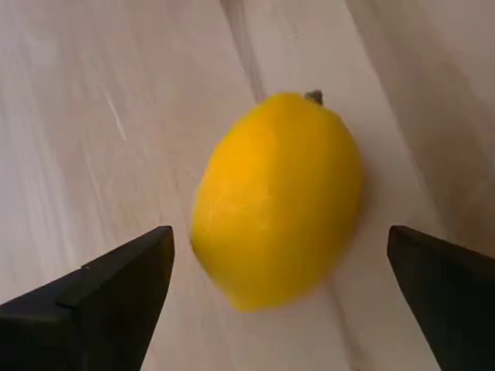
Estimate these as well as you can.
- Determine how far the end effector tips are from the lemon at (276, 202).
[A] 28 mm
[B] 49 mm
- A
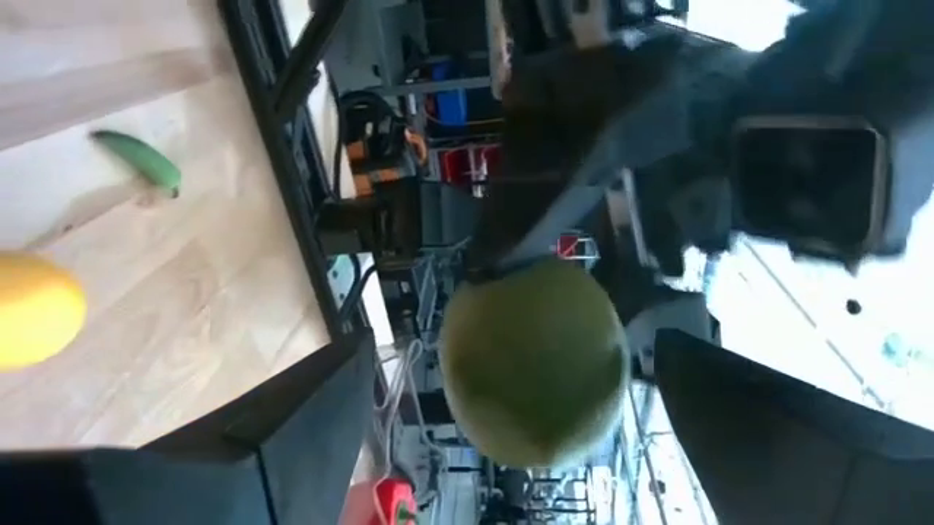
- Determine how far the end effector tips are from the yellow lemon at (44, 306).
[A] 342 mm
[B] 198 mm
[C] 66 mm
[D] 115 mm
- B
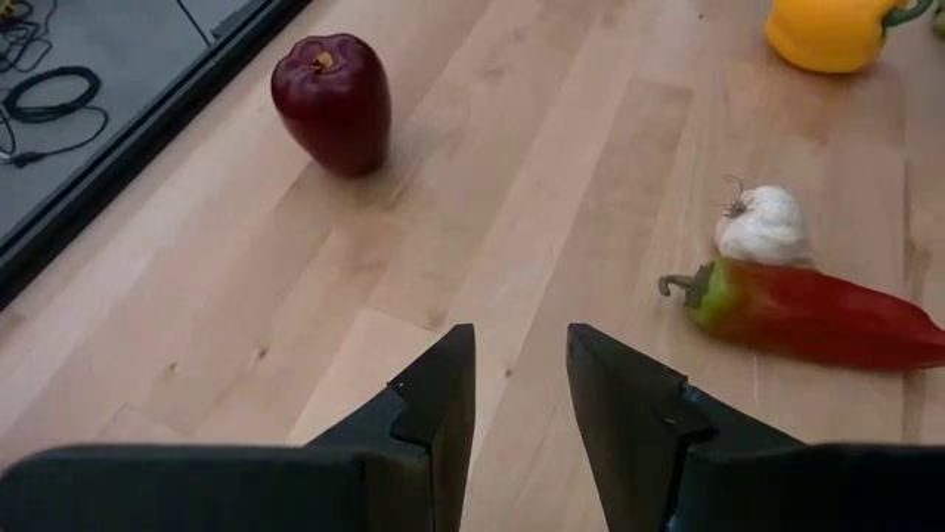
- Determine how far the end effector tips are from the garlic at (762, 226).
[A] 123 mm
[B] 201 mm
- B
